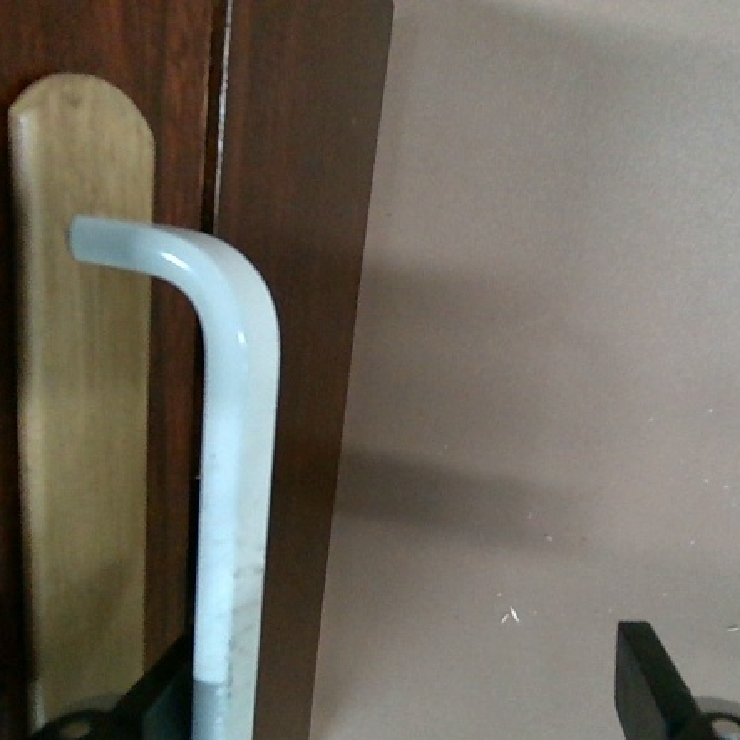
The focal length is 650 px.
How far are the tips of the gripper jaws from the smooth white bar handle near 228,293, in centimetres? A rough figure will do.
around 11 centimetres
